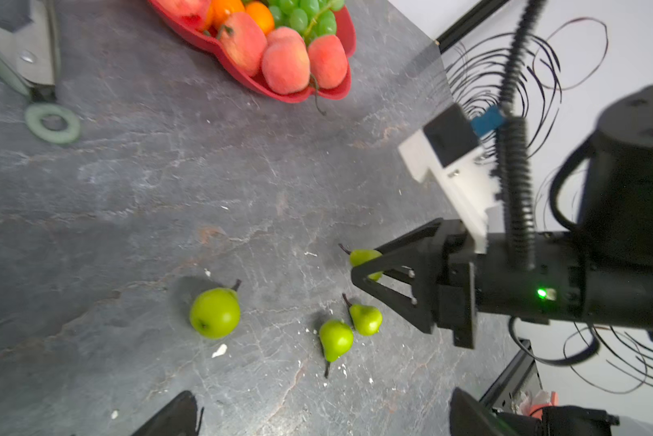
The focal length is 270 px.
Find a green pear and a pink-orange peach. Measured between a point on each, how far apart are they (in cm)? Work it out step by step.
Green pear: pixel (336, 335), depth ≈ 24.1 cm
Pink-orange peach: pixel (285, 59), depth ≈ 22.3 cm
Difference in the image plane ≈ 22.0 cm
Depth difference = 24.1 − 22.3 = 1.8 cm
Straight-line distance = √(difference in the image plane² + depth difference²) = √(22.0² + 1.8²) = 22.1 cm
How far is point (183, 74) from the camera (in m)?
0.23
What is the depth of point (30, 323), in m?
0.14
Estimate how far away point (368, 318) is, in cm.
27.4
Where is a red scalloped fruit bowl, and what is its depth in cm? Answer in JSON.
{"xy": [182, 24], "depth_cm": 17.9}
